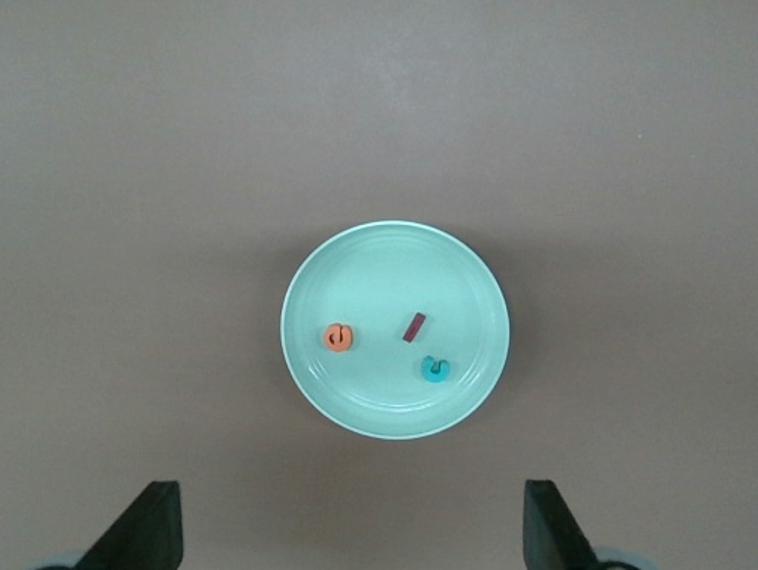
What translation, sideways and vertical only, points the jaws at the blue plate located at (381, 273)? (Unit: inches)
0.0 to the right / 1.2 up
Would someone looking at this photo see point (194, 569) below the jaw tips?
yes
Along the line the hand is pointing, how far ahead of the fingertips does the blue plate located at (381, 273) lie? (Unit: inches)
13.8
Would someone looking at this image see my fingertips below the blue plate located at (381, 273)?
yes
